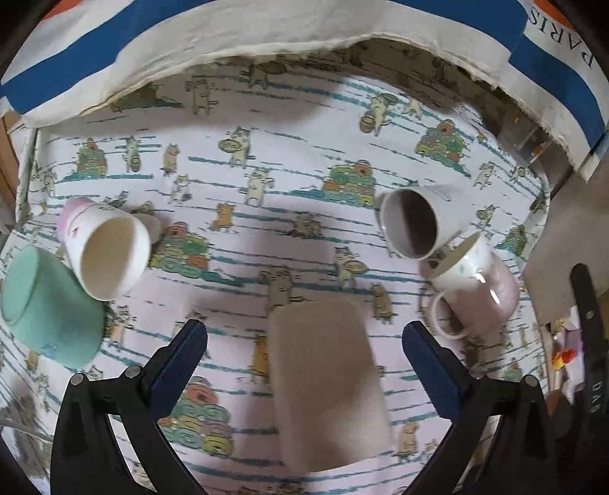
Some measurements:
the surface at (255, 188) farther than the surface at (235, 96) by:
75mm.
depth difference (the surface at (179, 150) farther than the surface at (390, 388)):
68mm.
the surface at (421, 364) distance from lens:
85mm.
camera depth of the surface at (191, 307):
185mm.
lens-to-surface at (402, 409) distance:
164mm.
